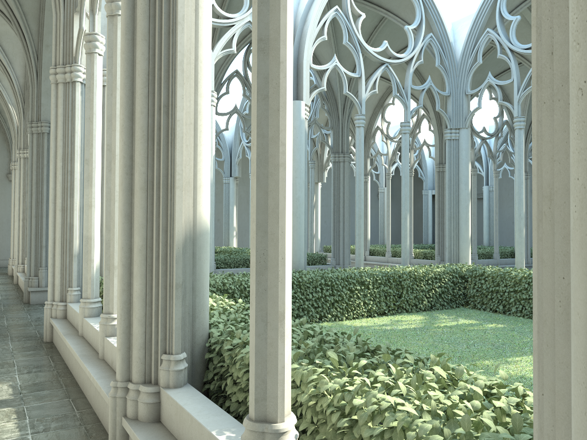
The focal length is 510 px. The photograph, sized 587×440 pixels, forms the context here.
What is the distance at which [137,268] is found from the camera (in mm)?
3529

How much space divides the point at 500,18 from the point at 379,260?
11901mm

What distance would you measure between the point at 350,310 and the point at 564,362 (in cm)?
805

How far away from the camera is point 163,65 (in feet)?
11.5

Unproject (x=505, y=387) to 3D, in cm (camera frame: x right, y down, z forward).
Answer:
(103, 81, 247)

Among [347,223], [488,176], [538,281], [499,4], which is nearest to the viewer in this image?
[538,281]

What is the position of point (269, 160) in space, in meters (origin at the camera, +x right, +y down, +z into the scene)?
(-0.11, -0.27, 2.27)

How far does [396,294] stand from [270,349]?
26.4 ft

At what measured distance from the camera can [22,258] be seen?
50.3 ft

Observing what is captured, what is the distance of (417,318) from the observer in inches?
365

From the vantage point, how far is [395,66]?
1817cm

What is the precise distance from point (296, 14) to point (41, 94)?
236 inches

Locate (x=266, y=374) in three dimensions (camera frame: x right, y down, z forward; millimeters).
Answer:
(-118, 684, 2250)

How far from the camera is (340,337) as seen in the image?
362 centimetres

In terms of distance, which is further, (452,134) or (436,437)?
(452,134)

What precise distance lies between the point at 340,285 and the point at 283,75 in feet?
23.0

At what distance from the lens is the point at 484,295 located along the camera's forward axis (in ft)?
33.6

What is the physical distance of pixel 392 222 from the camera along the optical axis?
3389 centimetres

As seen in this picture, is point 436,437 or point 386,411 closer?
point 436,437

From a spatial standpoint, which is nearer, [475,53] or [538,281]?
[538,281]

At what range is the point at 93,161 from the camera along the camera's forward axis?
20.4ft

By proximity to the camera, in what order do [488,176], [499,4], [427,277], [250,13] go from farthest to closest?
[488,176], [499,4], [427,277], [250,13]

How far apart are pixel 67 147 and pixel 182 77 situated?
4.73 meters
